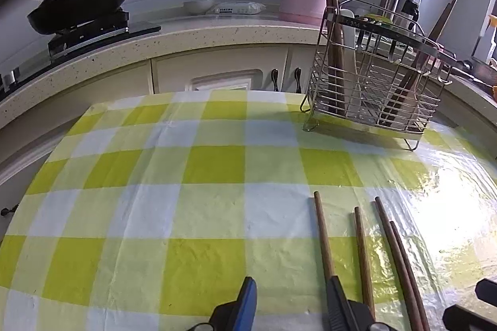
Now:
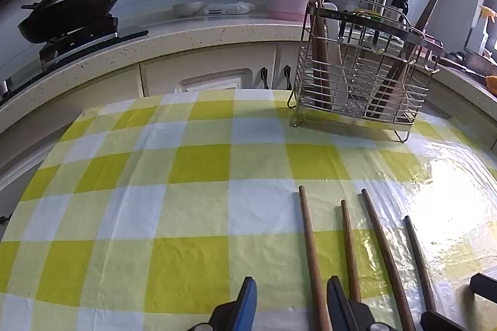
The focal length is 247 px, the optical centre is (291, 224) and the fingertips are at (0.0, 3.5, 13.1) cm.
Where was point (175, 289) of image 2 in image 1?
[191, 290]
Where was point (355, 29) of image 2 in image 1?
[372, 37]
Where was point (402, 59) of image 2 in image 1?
[417, 69]
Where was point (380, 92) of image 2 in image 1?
[392, 100]
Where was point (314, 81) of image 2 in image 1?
[329, 87]
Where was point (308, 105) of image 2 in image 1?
[322, 110]
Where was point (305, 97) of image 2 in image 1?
[319, 102]
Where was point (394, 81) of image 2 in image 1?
[407, 90]
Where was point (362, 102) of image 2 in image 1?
[375, 110]
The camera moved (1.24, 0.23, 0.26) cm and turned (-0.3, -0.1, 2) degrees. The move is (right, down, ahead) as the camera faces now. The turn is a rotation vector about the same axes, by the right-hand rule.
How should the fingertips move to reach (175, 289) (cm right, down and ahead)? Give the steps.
Match in image 1: (191, 290)
Lens distortion: too large to triangulate
Depth ≈ 14.1 cm
Right of the camera ≈ -7.4 cm
Down from the camera ≈ 4.2 cm
Offset = (right, down, depth) - fingertips = (-7.4, 4.2, 14.1) - (0.0, 3.5, 13.1) = (-7.4, 0.7, 1.0) cm
Is that point where the fingertips would close? no
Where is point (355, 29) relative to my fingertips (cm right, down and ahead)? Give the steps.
Match in image 1: (372, 37)
Lens distortion: too large to triangulate
Depth ≈ 18.0 cm
Right of the camera ≈ 6.3 cm
Down from the camera ≈ -19.2 cm
Offset = (right, down, depth) - fingertips = (6.3, -19.2, 18.0) - (0.0, 3.5, 13.1) = (6.3, -22.7, 4.9) cm
Is that point where the fingertips would close? no
